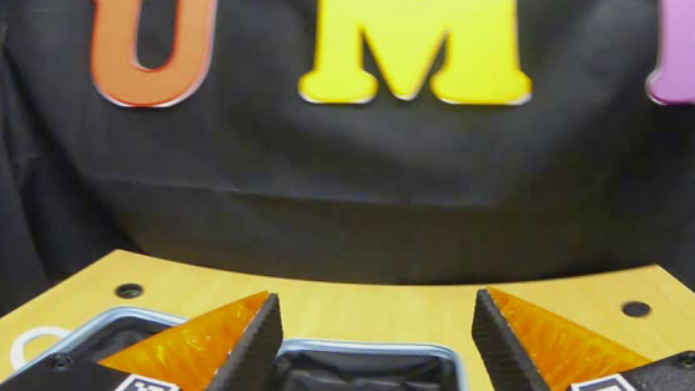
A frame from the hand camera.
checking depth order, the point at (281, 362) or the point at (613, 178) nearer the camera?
The point at (281, 362)
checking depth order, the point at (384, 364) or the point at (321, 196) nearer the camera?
The point at (384, 364)
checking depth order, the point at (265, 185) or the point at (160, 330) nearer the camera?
The point at (160, 330)
